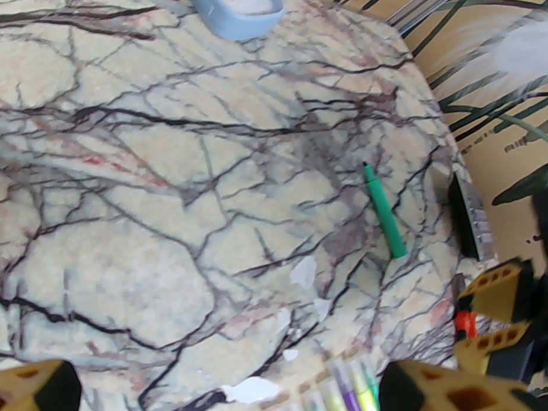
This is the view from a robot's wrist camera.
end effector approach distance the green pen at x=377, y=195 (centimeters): 30.8
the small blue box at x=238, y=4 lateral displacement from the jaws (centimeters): 2.9 to the right
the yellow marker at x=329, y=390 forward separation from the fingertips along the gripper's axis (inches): 4.7
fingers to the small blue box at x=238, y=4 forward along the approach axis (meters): 0.369
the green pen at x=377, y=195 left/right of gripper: right
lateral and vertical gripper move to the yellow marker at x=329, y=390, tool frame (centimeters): 9.4 to the right, 20.1 down
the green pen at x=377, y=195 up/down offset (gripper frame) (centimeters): 11.6 down
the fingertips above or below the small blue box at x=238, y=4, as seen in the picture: below
